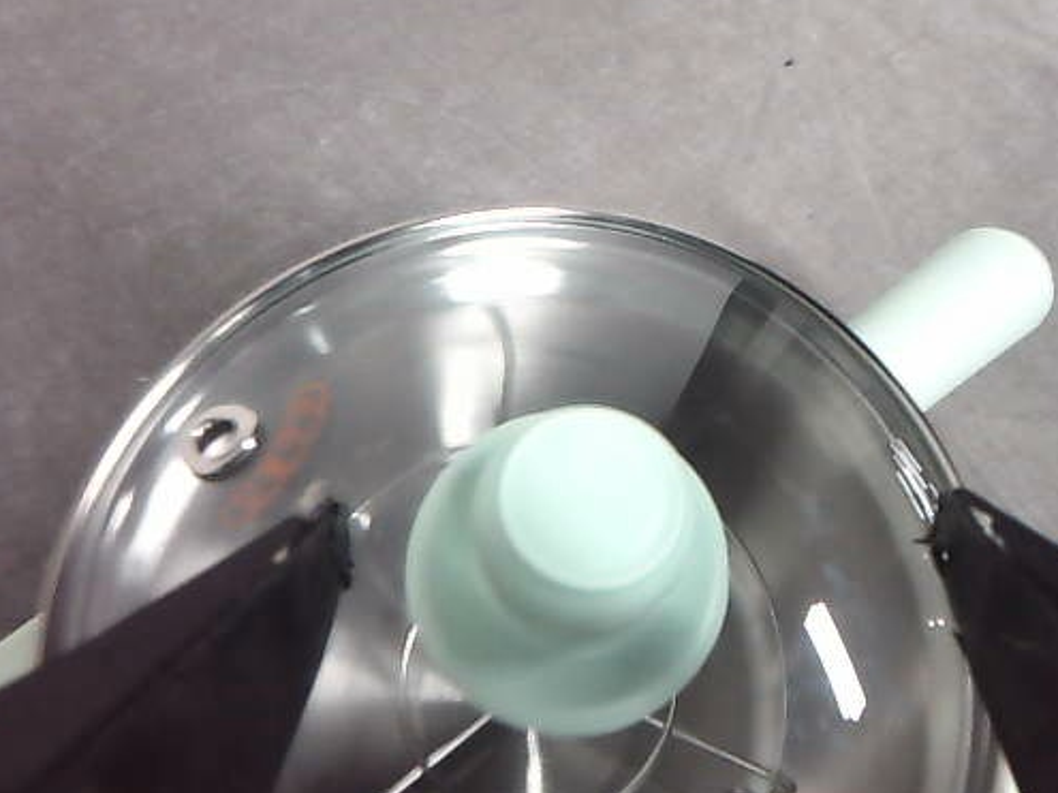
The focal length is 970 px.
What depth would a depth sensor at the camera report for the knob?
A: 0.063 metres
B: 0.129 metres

B: 0.129 metres

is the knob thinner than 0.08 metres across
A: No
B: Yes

B: Yes

